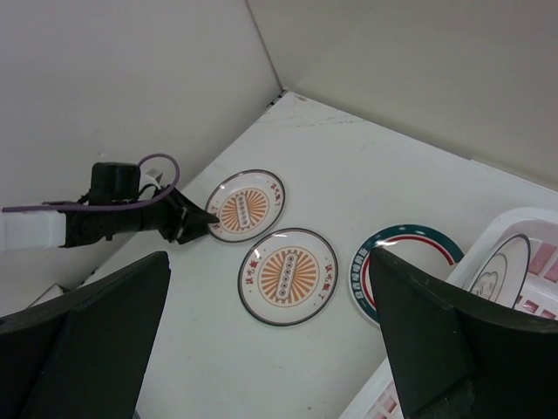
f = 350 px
Operator: Give me the range from the camera to the ringed plate at pixel (x=499, y=270).
a: 39.4 cm
b: 100.7 cm
c: 161.0 cm
d: 63.0 cm
Robot: a: 39.4 cm
Operator: Which one is less deep in the scene, the surface at (x=77, y=237) or the surface at (x=165, y=80)?
a: the surface at (x=77, y=237)
b: the surface at (x=165, y=80)
Robot: a: the surface at (x=77, y=237)
Operator: What's the 3D distance the surface at (x=283, y=136) to the surface at (x=77, y=237)?
a: 85.3 cm
b: 151.9 cm
c: 26.9 cm
d: 47.9 cm
Robot: d: 47.9 cm
Operator: What's the camera's distance to the surface at (x=127, y=67)?
a: 19.4 cm
b: 65.9 cm
c: 10.6 cm
d: 35.8 cm
Robot: b: 65.9 cm
Operator: Depth to the surface at (x=198, y=243), please.
a: 237.8 cm
b: 70.5 cm
c: 129.5 cm
Robot: b: 70.5 cm
Operator: Range to the surface at (x=461, y=345)?
a: 11.8 cm
b: 7.2 cm
c: 4.4 cm
Robot: b: 7.2 cm
Operator: How far away does the surface at (x=307, y=365) sit from the point where this was shot?
a: 215.2 cm
b: 50.8 cm
c: 104.6 cm
Robot: b: 50.8 cm
